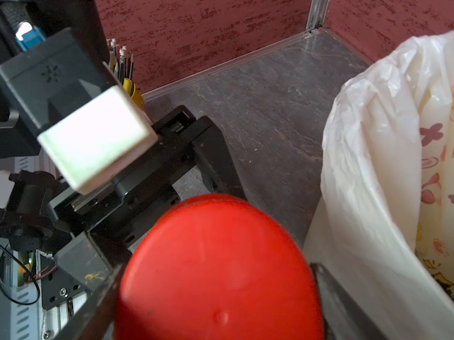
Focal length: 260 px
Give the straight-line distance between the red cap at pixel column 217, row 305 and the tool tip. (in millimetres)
20

